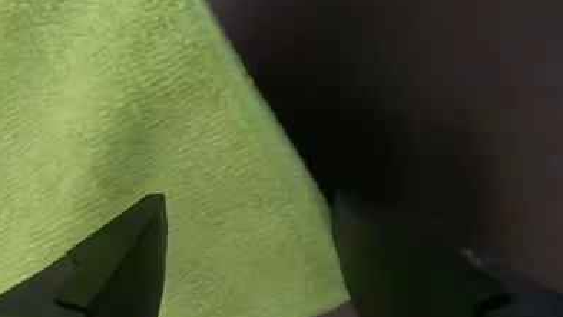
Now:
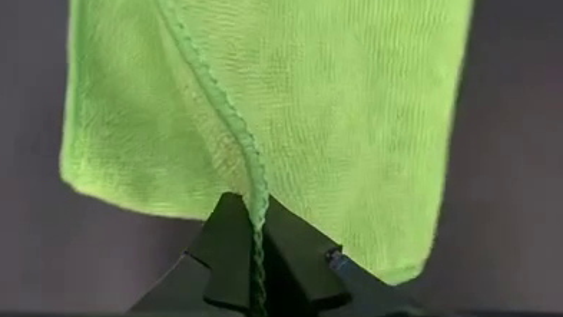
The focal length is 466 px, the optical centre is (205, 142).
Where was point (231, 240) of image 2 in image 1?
on the gripper
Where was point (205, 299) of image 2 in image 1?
on the gripper
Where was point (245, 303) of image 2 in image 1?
on the gripper
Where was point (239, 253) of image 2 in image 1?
on the gripper
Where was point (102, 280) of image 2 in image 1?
out of view
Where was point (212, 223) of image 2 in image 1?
on the gripper
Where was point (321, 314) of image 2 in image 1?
on the gripper
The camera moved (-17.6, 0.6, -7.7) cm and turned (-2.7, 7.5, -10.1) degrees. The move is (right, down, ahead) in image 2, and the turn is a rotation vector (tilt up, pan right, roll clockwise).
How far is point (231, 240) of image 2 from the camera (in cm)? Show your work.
Same point in image 1: it moves with the camera, so can't triangulate
Estimated depth ≈ 8.0 cm
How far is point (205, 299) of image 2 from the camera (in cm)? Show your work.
Same point in image 1: it moves with the camera, so can't triangulate
Estimated depth ≈ 6.1 cm
